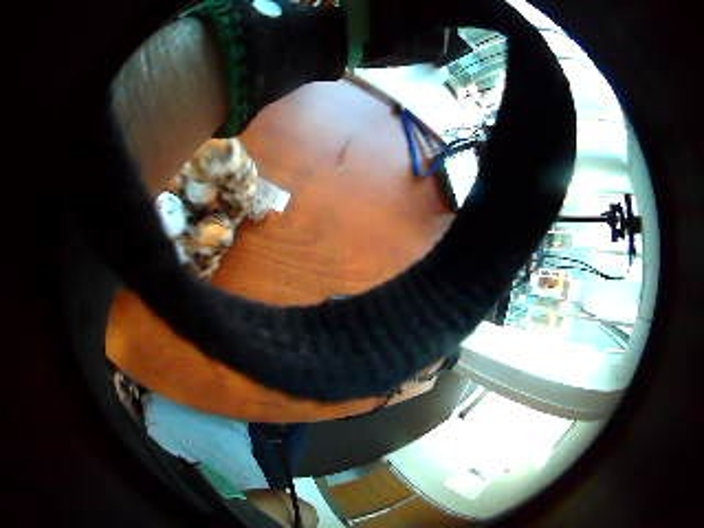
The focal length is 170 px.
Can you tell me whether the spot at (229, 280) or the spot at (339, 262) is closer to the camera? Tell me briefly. Pretty sure it's the spot at (229, 280).
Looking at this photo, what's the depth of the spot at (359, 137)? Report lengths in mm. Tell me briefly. I'd say 218 mm.
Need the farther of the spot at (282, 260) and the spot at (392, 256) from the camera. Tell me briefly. The spot at (392, 256), I'd say.
